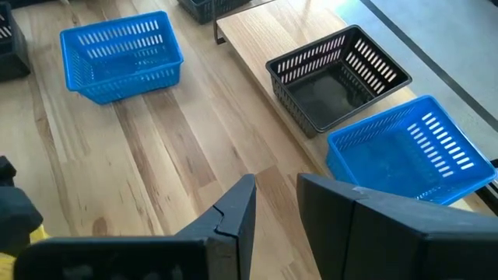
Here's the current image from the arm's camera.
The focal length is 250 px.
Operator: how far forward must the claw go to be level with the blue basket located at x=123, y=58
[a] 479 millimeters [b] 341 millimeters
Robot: [b]
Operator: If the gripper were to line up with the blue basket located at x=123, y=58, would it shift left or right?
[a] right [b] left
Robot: [b]
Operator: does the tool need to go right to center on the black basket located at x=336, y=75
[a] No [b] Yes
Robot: [b]
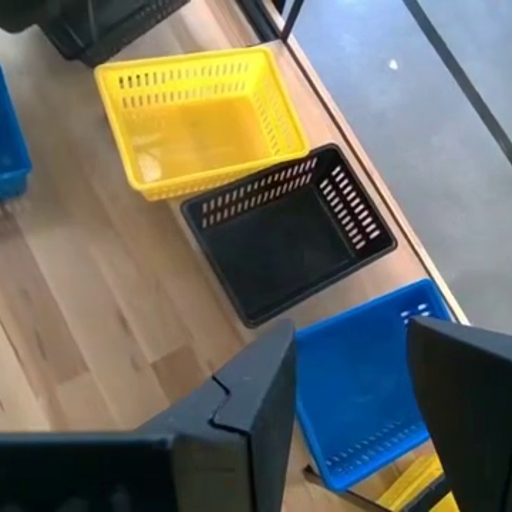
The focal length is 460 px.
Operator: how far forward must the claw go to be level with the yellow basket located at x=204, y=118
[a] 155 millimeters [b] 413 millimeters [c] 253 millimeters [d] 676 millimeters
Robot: [b]
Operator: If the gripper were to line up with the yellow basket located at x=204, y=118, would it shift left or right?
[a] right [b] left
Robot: [b]
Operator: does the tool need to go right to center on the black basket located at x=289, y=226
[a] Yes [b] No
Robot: [b]
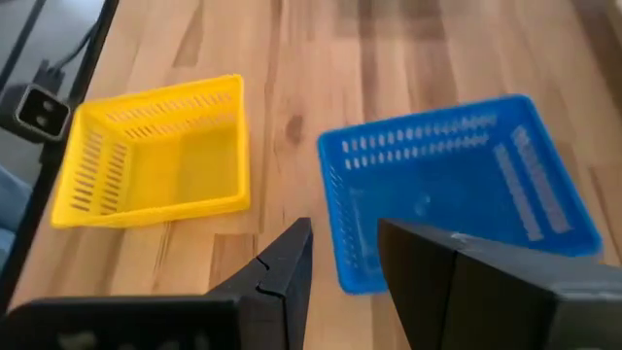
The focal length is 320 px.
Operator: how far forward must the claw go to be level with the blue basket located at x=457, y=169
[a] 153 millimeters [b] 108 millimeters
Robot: [a]
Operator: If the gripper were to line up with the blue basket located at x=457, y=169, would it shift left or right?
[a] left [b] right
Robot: [b]
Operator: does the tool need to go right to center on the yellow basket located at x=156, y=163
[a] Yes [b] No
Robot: [b]
